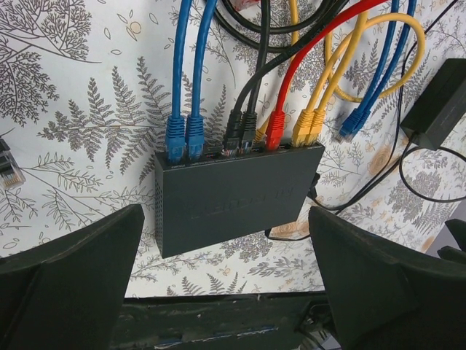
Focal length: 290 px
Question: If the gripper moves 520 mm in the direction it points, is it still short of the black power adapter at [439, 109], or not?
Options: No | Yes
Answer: No

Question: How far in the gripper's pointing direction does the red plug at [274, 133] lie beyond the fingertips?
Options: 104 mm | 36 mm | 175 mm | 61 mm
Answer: 104 mm

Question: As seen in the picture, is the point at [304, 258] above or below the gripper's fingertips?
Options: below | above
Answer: below

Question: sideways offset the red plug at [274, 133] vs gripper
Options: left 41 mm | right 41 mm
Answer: right 41 mm

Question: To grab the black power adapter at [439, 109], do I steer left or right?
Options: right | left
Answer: right

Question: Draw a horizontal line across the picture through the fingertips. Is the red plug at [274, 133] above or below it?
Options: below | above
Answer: above

